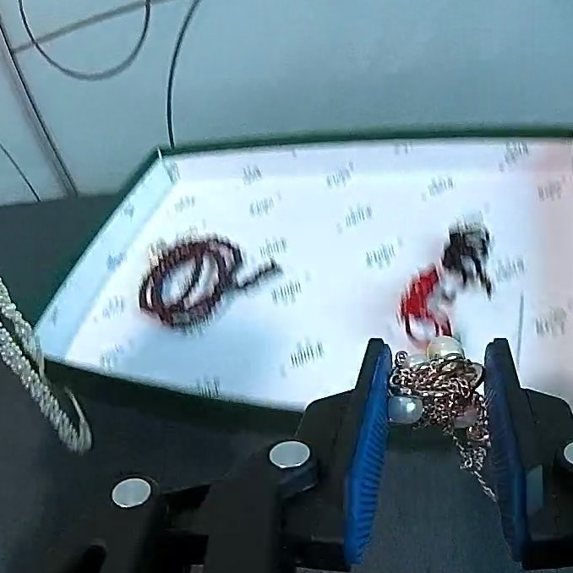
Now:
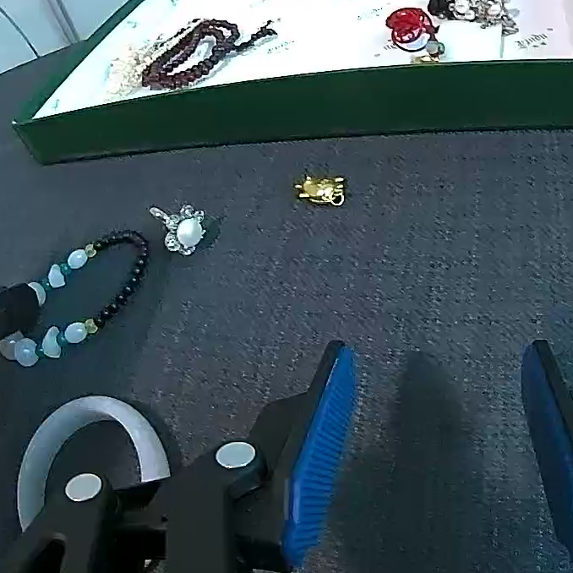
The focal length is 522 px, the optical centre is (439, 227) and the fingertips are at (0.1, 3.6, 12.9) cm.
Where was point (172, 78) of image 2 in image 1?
[176, 312]
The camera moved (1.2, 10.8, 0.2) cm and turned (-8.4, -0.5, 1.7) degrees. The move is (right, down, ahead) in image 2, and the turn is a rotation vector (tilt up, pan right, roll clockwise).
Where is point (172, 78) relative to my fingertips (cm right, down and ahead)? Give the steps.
In image 1: (176, 312)
Lens distortion: too large to triangulate
Depth by eye ≈ 28.4 cm
Right of the camera ≈ -16.5 cm
Down from the camera ≈ -9.3 cm
From the fingertips = (right, down, depth) − fingertips = (-16.5, -9.3, 28.4) − (0.1, 3.6, 12.9) = (-16.6, -12.9, 15.5) cm
Between the fingers? no
